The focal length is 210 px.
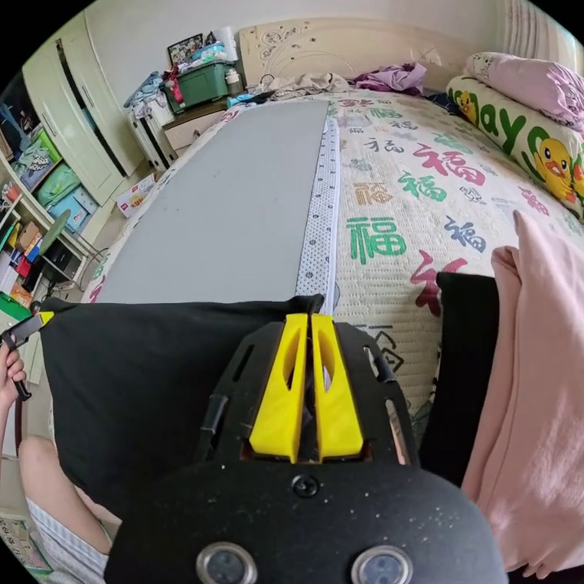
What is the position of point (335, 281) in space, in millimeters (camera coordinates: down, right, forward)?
(-16, 61, 300)

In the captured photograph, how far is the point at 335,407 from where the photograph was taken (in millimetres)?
64

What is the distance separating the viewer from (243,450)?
52 millimetres

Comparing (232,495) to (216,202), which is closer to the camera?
(232,495)

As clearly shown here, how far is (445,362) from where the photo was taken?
0.170 meters

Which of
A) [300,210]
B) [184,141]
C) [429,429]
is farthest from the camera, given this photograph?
[184,141]

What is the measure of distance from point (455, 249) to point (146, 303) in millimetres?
521

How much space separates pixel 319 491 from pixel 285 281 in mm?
273

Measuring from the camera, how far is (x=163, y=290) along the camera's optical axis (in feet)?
1.083

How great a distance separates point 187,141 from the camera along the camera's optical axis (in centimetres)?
130.3

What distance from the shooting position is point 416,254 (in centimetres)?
30.0

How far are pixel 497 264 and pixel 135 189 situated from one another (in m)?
2.108

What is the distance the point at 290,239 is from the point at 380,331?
7.78 inches

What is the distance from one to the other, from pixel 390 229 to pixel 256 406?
35.3cm

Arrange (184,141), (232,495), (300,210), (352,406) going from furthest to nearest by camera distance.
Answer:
(184,141) > (300,210) > (352,406) > (232,495)

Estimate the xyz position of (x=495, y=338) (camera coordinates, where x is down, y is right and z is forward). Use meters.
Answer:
(0.040, 0.201, 0.150)

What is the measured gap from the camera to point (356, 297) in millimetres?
281

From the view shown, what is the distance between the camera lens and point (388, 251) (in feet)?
1.023

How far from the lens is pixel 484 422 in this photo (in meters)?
0.115

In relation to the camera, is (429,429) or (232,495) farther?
(429,429)

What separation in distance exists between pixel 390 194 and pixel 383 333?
0.956 feet

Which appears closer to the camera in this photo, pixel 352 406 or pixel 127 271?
pixel 352 406

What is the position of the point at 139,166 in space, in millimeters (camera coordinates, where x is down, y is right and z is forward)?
(-1444, -1704, 1864)
